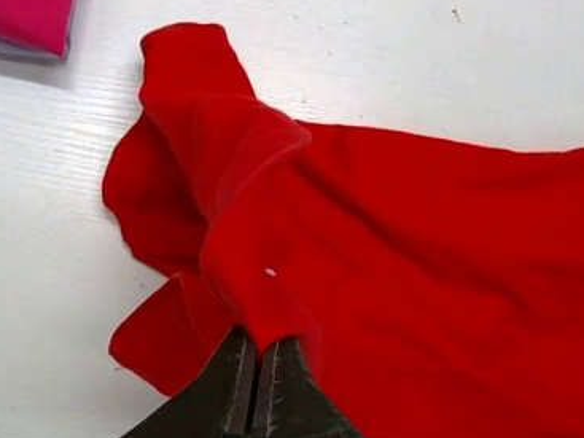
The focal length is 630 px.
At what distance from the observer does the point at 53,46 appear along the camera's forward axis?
370mm

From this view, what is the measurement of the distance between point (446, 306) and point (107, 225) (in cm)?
23.6

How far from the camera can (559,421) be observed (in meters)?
0.448

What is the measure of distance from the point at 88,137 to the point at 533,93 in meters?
0.331

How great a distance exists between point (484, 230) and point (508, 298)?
53 millimetres

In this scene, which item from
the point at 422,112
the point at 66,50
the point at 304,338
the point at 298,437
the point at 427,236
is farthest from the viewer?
the point at 422,112

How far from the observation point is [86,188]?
15.95 inches

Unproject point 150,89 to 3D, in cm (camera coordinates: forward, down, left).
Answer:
(38.9, -7.8, 8.7)

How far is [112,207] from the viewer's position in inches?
15.73

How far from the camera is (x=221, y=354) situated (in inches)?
4.78

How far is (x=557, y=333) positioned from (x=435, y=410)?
4.64 inches

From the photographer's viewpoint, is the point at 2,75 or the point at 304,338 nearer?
the point at 304,338

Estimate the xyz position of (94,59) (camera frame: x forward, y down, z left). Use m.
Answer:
(0.415, -0.103, 0.129)

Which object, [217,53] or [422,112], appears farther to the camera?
[422,112]

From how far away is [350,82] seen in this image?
1.494 feet

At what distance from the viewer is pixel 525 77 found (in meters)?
0.490

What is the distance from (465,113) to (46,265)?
0.315 m

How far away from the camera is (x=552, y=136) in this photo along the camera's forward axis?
491 mm

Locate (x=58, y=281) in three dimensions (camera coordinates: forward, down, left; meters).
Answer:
(0.395, 0.040, 0.149)

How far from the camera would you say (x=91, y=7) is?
16.46 inches

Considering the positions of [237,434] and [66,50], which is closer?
[237,434]

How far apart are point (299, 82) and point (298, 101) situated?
1.4cm

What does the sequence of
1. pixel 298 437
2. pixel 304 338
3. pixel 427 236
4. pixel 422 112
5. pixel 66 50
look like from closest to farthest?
pixel 298 437, pixel 304 338, pixel 66 50, pixel 427 236, pixel 422 112
